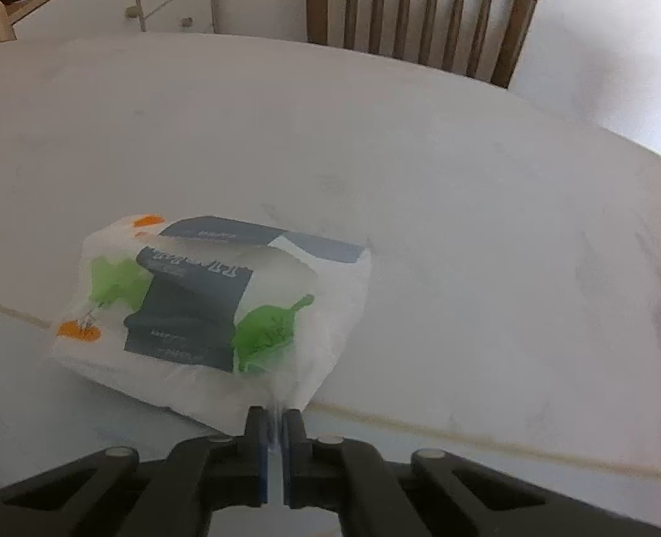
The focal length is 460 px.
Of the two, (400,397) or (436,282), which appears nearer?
(400,397)

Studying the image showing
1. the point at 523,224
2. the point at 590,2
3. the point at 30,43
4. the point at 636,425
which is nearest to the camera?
the point at 636,425

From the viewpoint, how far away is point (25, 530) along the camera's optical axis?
0.160ft

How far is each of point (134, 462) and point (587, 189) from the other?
32.0cm

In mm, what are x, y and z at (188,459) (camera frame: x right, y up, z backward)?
(-27, -36, -80)

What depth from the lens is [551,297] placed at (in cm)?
22.9

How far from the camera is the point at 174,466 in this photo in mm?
76

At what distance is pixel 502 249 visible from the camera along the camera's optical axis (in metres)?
0.25

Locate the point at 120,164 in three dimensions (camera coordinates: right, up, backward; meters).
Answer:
(-0.130, 0.068, -0.267)

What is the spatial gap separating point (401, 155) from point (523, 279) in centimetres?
10.8

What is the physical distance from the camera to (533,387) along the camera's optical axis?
197 millimetres

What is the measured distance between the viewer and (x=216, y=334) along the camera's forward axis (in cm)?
13.1

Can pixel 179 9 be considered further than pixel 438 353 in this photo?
Yes

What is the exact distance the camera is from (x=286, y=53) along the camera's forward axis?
1.183 ft

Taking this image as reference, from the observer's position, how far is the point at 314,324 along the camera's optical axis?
133 mm

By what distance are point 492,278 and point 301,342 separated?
0.14m

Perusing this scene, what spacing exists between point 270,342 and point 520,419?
0.413ft
